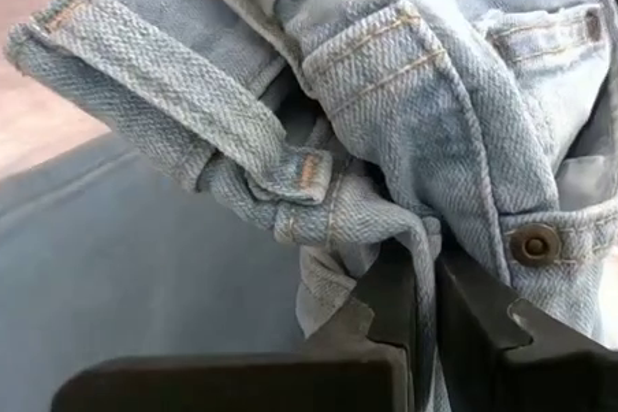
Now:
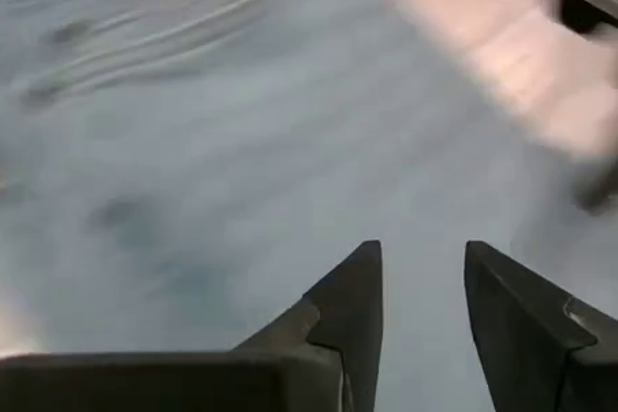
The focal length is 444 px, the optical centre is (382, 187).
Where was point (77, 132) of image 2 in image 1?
out of view
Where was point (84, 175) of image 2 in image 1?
out of view
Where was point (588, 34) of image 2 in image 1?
moved
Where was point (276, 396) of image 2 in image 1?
on the gripper
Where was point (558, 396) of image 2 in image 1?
on the gripper
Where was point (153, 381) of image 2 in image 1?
on the gripper
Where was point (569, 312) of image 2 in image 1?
on the gripper
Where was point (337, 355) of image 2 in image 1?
on the gripper
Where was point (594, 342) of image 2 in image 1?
on the gripper
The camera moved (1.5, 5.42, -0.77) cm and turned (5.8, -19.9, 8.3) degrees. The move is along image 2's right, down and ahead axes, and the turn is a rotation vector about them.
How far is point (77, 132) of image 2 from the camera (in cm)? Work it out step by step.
Same point in image 1: out of view, so can't triangulate
Estimated depth ≈ 21.9 cm
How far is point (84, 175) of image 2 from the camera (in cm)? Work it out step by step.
Same point in image 1: out of view, so can't triangulate
Estimated depth ≈ 21.0 cm
